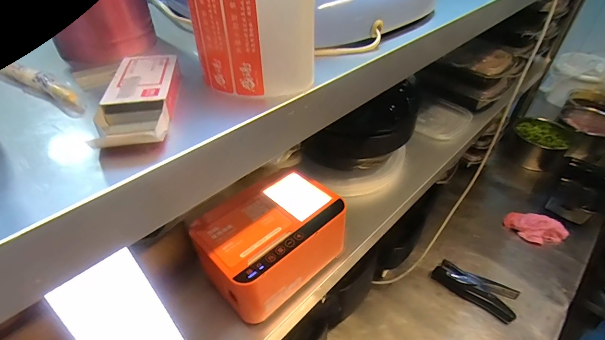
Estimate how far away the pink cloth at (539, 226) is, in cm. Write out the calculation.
Opposite edges: (503, 219), (568, 235)
Actual size across the line of sight ~ 17.0 cm
Size in pixels = sqrt((568 - 503)**2 + (235 - 219)**2) = 67 px
Focal length ~ 340 px
Depth = focal length * actual size / size in pixels = 340 * 17.0 / 67 = 86.3 cm
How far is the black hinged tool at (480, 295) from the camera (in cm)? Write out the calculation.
Opposite edges: (434, 268), (516, 318)
Actual size across the line of sight ~ 20.8 cm
Size in pixels = sqrt((516 - 434)**2 + (318 - 268)**2) = 96 px
Depth = focal length * actual size / size in pixels = 340 * 20.8 / 96 = 73.7 cm
